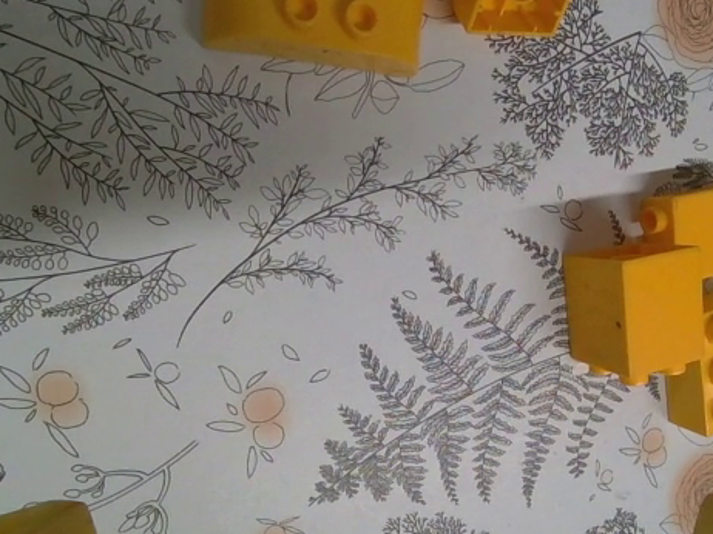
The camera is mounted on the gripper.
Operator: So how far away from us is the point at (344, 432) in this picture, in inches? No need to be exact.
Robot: Approx. 8 in
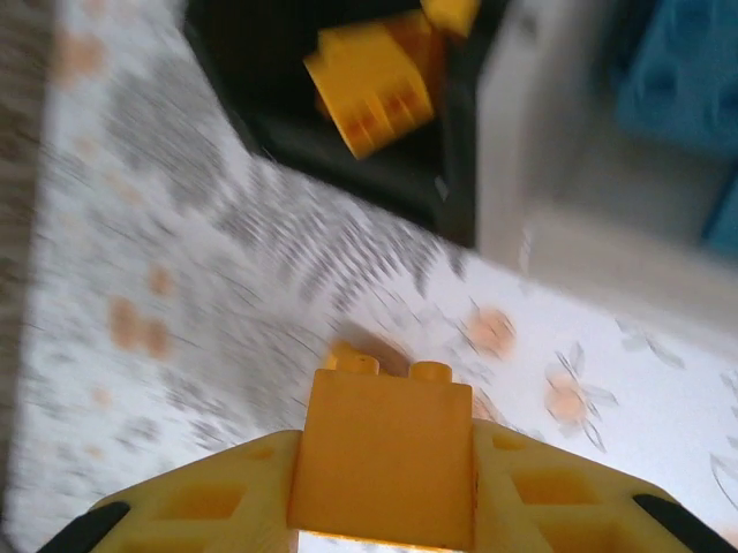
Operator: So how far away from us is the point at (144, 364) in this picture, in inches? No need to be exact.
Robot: Approx. 12 in
